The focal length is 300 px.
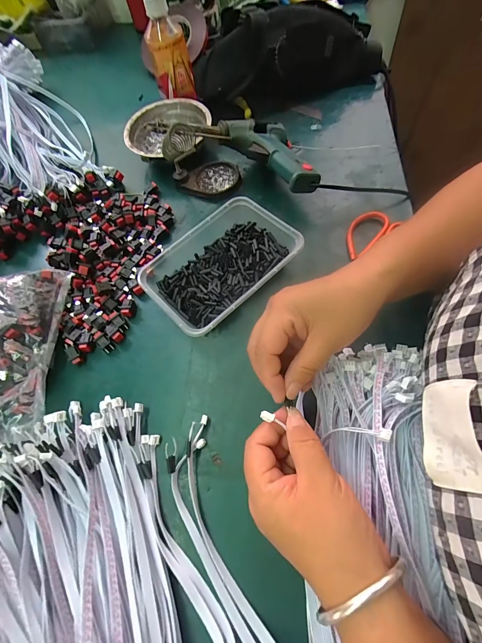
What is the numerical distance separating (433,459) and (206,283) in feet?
0.87

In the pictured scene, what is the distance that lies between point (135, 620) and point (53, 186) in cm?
48.8

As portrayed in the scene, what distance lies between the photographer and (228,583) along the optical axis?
240mm

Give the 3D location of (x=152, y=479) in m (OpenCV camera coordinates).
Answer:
(-0.080, 0.144, 0.276)

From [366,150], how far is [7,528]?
0.56m

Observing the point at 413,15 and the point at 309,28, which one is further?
the point at 413,15

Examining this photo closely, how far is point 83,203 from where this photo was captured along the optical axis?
43.0cm

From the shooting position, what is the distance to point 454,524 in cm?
15.9

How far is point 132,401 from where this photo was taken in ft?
1.02

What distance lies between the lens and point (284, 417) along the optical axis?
226 mm

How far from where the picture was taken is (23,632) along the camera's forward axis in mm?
223

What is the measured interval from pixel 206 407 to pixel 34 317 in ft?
0.68

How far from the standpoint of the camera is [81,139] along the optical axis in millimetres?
507

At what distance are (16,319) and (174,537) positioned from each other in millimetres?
260

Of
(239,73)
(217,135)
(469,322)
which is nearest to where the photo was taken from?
(469,322)

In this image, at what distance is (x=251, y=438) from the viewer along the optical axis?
22.1 centimetres

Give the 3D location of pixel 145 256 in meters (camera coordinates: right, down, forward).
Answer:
(-0.119, -0.081, 0.380)

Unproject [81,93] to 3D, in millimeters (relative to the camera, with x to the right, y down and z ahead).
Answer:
(-292, -416, 555)

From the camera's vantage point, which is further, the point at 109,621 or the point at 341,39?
the point at 341,39

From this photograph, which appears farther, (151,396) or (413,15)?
(413,15)

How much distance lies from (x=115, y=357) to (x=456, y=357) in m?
0.31

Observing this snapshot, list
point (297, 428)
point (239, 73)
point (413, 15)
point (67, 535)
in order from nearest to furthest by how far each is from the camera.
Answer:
1. point (297, 428)
2. point (67, 535)
3. point (239, 73)
4. point (413, 15)

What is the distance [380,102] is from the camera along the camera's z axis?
0.45 metres
